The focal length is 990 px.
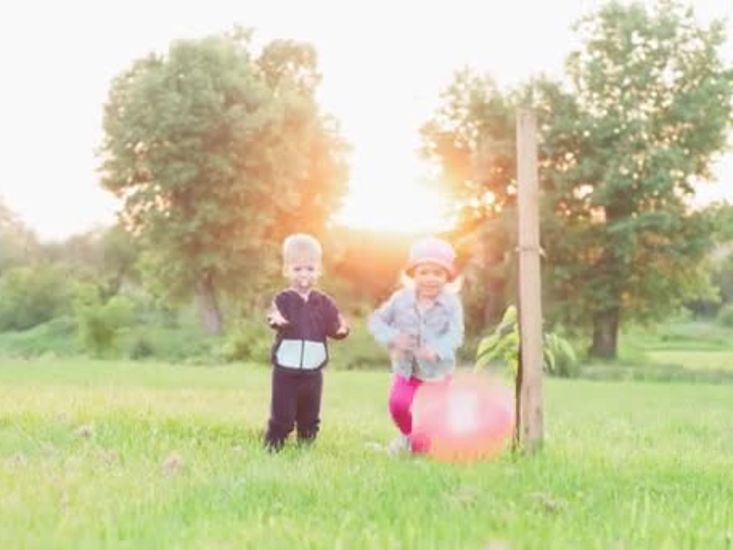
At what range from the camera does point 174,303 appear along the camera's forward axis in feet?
161

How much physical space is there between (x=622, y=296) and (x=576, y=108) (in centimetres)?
842

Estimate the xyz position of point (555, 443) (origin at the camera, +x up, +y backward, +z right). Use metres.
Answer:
(-1.59, -9.39, 1.79)

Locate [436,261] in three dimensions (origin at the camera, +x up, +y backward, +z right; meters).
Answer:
(0.12, -8.38, 0.59)

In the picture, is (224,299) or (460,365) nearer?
(460,365)

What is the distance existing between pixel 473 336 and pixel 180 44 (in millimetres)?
19581

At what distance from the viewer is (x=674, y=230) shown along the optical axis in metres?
42.2

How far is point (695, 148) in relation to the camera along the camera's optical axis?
42225 millimetres

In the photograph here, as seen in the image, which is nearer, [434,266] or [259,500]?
[259,500]

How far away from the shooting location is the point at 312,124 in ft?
169

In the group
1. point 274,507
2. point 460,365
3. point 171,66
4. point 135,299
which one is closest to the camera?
point 274,507

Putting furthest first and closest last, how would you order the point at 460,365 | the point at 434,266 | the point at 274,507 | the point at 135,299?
the point at 135,299 → the point at 460,365 → the point at 434,266 → the point at 274,507

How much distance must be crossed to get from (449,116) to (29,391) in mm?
36515

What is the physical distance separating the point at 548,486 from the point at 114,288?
218 ft

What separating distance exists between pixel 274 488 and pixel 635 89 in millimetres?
39360

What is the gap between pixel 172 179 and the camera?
44507 mm

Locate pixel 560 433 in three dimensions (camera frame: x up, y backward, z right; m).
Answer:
(-1.80, -11.31, 2.21)

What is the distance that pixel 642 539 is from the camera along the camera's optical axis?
4720 millimetres

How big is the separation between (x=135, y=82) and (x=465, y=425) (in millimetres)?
40251

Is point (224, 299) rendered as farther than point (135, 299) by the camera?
No

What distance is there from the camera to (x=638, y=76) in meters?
41.7

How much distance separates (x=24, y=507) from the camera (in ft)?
15.5

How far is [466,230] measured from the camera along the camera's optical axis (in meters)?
47.2
